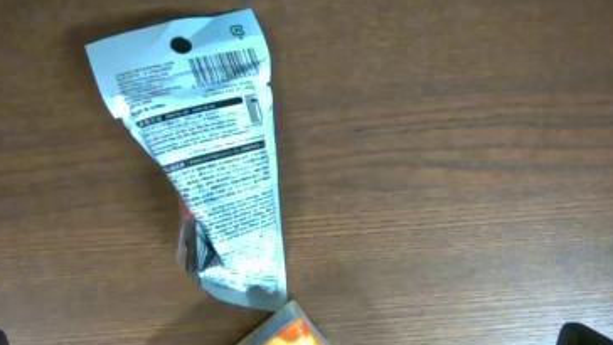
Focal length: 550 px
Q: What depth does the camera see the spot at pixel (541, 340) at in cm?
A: About 28.1 centimeters
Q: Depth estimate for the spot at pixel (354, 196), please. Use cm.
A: About 26.9 centimeters
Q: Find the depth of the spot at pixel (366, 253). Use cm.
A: About 27.0 centimeters
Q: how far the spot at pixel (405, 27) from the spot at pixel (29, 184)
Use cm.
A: About 19.5 centimeters
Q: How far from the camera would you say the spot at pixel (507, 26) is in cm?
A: About 27.5 centimeters
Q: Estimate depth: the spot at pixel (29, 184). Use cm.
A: About 25.2 centimeters
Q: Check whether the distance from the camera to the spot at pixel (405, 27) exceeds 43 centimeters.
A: No
